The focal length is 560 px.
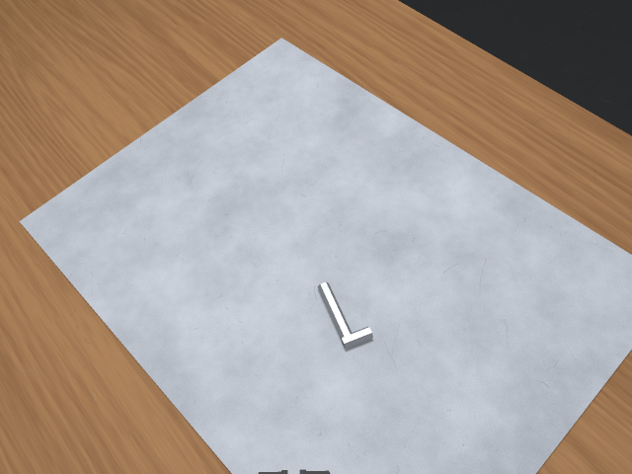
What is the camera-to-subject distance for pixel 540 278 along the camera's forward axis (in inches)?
17.53

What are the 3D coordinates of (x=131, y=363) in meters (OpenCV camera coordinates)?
(-0.143, 0.098, 0.425)

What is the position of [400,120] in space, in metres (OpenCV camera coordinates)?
(0.081, -0.112, 0.541)

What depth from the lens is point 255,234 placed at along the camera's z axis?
1.576ft

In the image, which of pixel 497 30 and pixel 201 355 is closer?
pixel 201 355

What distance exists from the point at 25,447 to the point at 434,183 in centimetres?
38.8

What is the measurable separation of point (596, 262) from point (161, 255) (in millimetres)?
356

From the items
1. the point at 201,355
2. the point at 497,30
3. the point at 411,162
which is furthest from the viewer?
the point at 497,30

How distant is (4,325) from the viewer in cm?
44.7

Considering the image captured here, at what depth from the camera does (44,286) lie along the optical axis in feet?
1.52

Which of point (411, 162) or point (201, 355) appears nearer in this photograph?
point (201, 355)

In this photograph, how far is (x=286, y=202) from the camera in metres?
0.50

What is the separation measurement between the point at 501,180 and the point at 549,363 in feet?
0.55

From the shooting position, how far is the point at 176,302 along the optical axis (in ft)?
1.47

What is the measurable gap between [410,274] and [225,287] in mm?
151

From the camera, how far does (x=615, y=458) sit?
375 mm

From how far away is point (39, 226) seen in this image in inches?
19.55
